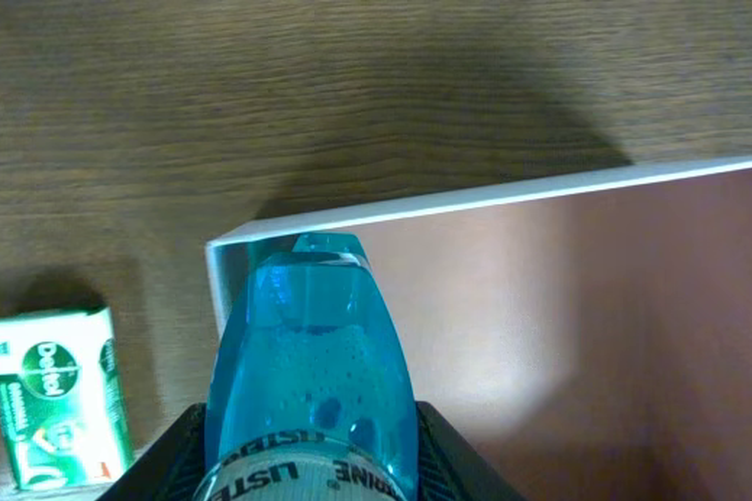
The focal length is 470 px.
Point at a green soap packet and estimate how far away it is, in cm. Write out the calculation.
Pixel: (48, 348)
Edge pixels: (42, 313), (70, 486)
Size in pixels = sqrt((70 - 42)^2 + (486 - 313)^2) = 175 px
Actual size: about 8.7 cm
Depth = focal length * actual size / size in pixels = 470 * 8.7 / 175 = 23.4 cm
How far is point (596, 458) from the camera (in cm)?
25.1
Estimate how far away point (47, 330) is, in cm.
21.8
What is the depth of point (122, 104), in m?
0.230
